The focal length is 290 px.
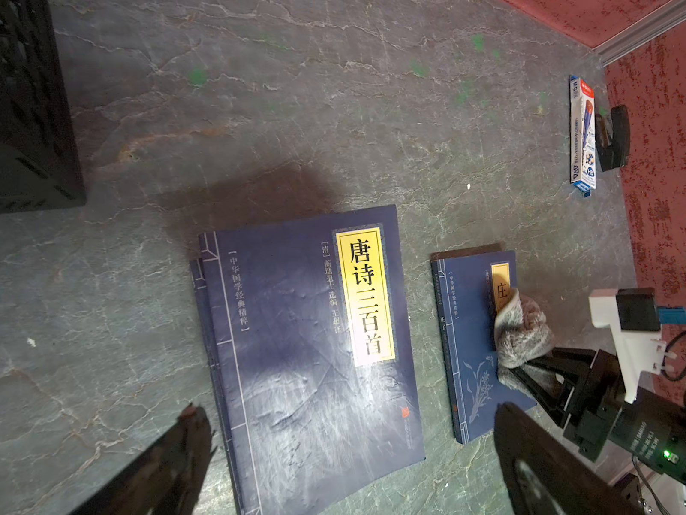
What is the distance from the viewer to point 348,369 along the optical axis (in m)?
0.205

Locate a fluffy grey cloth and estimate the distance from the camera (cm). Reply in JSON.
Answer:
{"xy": [522, 334], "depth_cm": 31.1}

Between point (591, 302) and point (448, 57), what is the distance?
0.319m

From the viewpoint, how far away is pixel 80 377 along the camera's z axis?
18.8 cm

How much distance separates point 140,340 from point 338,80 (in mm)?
275

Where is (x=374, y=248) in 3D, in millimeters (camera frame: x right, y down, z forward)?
(22, -6, 198)

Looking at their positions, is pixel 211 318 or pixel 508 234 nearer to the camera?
pixel 211 318

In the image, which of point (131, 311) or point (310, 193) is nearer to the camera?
point (131, 311)

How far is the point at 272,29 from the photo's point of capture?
0.881 ft

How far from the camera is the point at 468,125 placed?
0.375 m

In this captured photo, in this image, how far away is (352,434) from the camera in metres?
0.205

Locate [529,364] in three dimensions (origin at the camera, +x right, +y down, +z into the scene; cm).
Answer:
(21.1, 11.3, 32.1)

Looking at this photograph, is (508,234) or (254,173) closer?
(254,173)

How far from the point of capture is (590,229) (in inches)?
19.22

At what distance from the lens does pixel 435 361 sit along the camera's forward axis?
31.3 cm

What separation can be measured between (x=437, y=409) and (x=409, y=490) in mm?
75

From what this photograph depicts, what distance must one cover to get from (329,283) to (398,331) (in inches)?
2.34

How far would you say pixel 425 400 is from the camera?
301 mm
